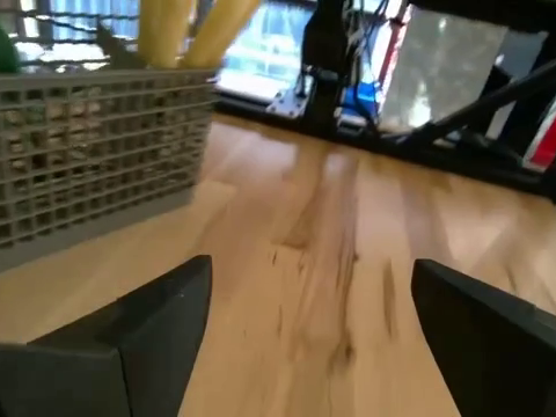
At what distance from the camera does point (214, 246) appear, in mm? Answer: approx. 309 mm
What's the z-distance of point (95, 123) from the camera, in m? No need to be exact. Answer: approx. 0.23 m
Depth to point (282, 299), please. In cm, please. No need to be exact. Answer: approx. 27 cm
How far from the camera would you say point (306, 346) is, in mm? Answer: approx. 236 mm
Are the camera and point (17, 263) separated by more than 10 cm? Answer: yes
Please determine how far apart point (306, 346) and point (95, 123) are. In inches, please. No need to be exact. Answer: approx. 8 in
